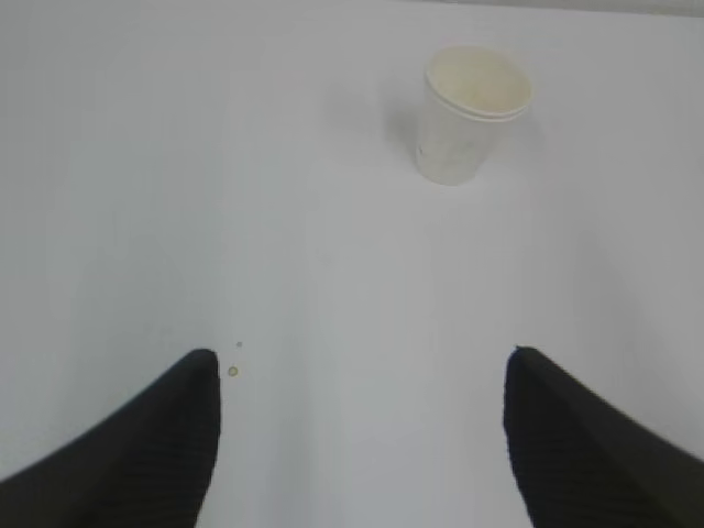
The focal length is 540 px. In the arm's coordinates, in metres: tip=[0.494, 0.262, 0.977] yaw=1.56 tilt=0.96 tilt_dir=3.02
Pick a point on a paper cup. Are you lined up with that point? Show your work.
Paper cup: at (472, 113)
Where the gripper would land if lowered vertically: (298, 516)
Offset right in the picture ≈ 0.095 m
Offset up in the picture ≈ 0.233 m
Picture right, in the arm's axes = (cos(yaw), sin(yaw)) = (cos(1.56), sin(1.56)) = (0.011, 1.000)
Picture up, in the arm's axes = (-sin(yaw), cos(yaw)) = (-1.000, 0.011)
Move = offset right × picture right + offset up × picture up = 0.095 × (0.011, 1.000) + 0.233 × (-1.000, 0.011) = (-0.232, 0.098) m
Target = tip + move = (0.494, 0.262) + (-0.232, 0.098) = (0.262, 0.360) m
Length of the move = √((-0.232)² + 0.098²) = 0.252 m
Lined up (within 0.02 m)? 0.252 ≥ 0.02, so no
